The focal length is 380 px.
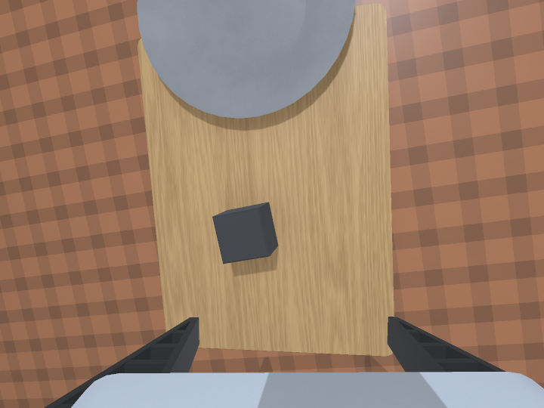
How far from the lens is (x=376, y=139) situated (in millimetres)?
301

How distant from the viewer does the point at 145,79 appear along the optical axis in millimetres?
334

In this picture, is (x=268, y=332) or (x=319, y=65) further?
(x=268, y=332)

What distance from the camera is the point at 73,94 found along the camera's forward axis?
0.353 metres

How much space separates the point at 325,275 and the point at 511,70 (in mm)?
211

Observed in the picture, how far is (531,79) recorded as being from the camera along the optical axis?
0.903 feet

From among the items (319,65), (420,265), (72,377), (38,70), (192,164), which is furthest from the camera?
(72,377)

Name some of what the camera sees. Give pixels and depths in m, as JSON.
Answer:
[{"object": "cube", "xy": [245, 233], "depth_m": 0.292}, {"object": "plate", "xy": [243, 50], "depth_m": 0.309}]

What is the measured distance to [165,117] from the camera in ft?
1.099

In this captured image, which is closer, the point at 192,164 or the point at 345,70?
the point at 345,70

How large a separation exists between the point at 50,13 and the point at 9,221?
208 millimetres

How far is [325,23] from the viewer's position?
28.7 centimetres

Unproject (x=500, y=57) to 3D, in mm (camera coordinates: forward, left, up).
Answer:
(277, -169, 108)

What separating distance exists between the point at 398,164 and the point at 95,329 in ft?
1.087

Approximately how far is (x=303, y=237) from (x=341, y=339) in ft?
0.313

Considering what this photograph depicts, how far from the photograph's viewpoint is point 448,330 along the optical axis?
31.0 cm

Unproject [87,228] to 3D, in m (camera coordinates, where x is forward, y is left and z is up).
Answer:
(0.368, 0.181, -0.024)

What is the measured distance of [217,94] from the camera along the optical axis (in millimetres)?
310
